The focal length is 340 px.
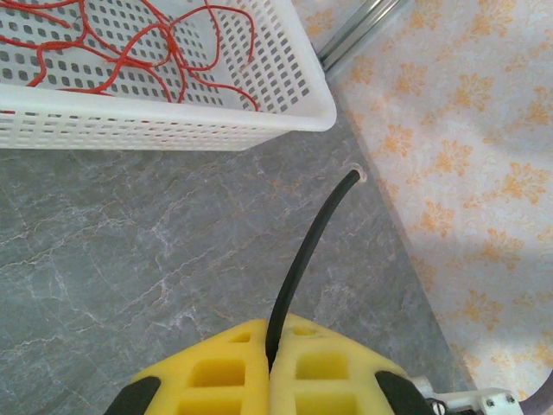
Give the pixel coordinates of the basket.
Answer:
[174,125]

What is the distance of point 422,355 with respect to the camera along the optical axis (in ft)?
1.38

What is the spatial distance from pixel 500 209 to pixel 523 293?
0.373 ft

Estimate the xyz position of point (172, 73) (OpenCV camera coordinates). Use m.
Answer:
(-0.104, -0.140, 0.351)

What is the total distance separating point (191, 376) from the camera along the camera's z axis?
0.209 feet

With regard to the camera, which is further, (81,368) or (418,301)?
(418,301)

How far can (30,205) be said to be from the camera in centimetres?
23.2

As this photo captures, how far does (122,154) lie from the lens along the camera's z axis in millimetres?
288

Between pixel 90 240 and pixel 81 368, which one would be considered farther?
pixel 90 240

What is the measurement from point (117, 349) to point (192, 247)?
0.316ft

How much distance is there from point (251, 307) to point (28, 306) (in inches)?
6.52

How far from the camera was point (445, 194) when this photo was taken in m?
0.51

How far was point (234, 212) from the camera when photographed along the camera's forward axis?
336 mm

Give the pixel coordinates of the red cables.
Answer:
(170,41)

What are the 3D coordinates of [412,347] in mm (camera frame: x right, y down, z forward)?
(172, 171, 414)

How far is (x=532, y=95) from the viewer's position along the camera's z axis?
1.378ft

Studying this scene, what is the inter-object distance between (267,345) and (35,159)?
0.825 feet

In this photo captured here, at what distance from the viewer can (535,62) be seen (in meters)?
0.41
